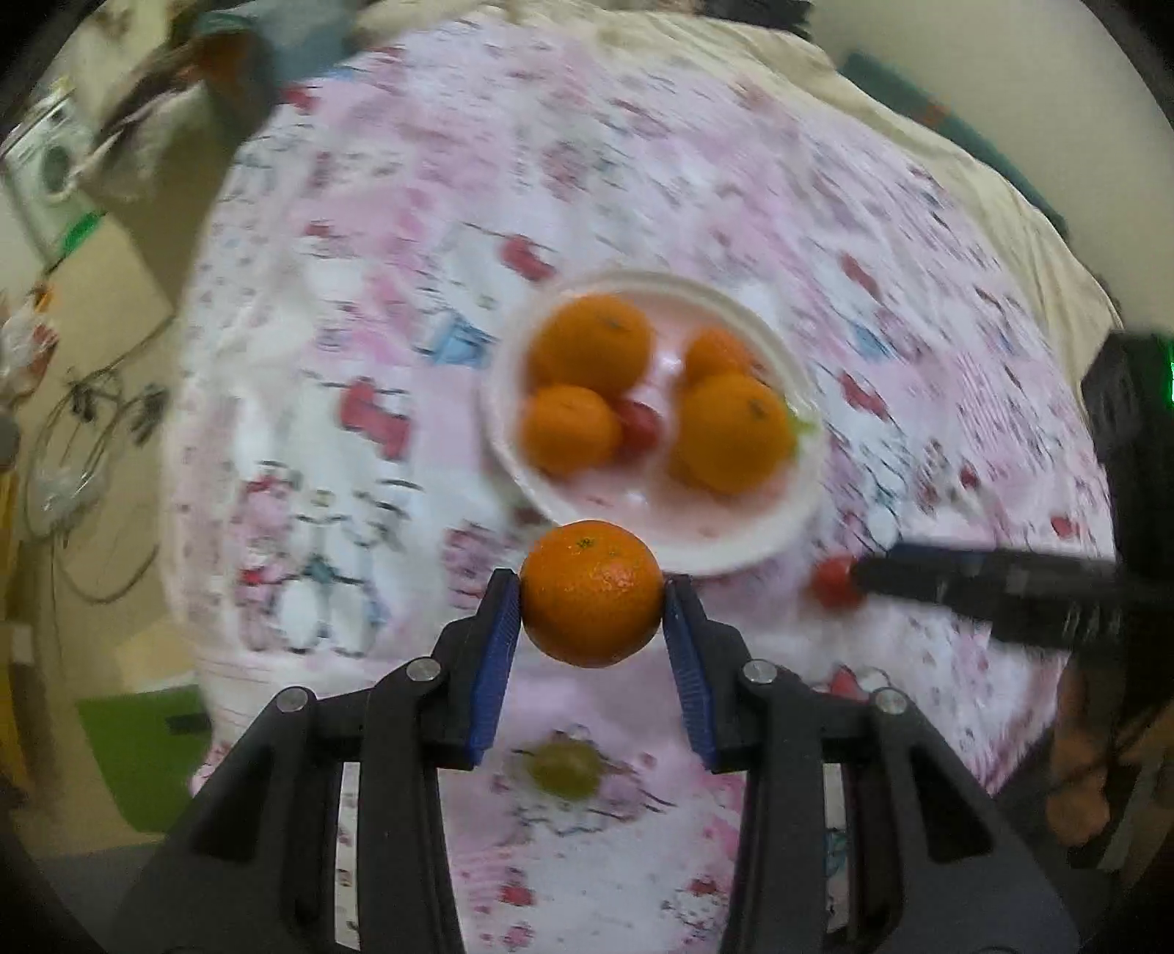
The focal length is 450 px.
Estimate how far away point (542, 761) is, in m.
0.154
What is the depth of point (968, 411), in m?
0.310
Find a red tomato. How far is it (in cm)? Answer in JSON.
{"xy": [833, 588], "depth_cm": 21.2}
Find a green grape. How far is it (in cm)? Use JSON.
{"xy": [564, 766], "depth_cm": 15.2}
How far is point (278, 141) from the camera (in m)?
0.226
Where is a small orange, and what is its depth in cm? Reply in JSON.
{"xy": [593, 584], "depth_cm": 11.1}
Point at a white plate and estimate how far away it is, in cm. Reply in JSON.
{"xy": [695, 531], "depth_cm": 22.7}
